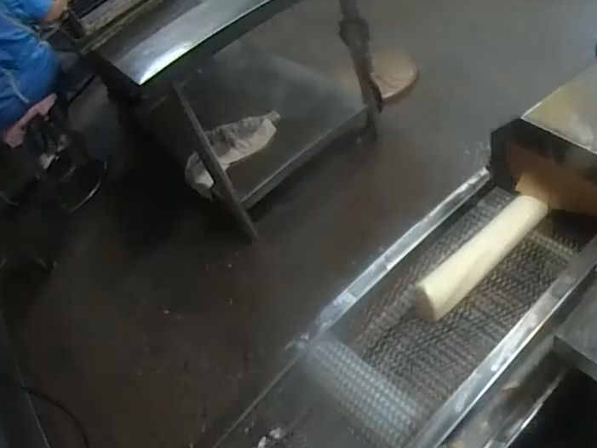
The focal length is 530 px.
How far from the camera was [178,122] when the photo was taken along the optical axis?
226.4 centimetres

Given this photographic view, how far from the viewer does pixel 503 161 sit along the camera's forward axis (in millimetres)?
666

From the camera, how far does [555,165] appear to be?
0.59m

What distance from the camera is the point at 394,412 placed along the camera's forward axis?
1.723 ft

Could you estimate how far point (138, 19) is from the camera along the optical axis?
1.52 metres

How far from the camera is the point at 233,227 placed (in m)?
1.98

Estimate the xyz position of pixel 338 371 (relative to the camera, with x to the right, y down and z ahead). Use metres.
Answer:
(0.043, 0.166, 0.583)

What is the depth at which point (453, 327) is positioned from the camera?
22.46 inches

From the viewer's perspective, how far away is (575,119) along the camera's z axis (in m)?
0.56

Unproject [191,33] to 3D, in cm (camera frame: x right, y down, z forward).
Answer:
(-33.2, -51.8, 137.1)

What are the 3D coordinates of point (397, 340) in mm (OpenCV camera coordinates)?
(113, 134, 584)

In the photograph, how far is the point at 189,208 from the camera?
2.07 metres
